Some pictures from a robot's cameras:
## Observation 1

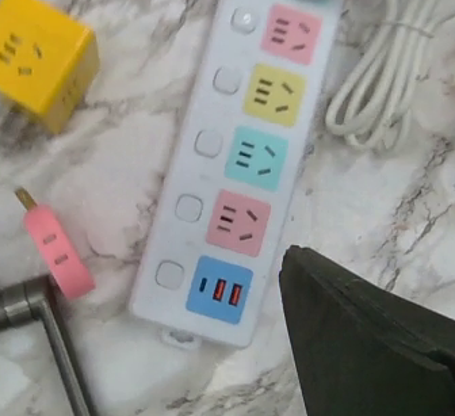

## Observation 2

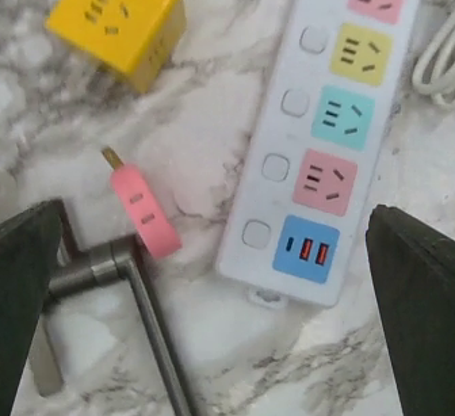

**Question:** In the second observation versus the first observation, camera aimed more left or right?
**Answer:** Left

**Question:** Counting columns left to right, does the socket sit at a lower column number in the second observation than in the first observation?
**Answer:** No

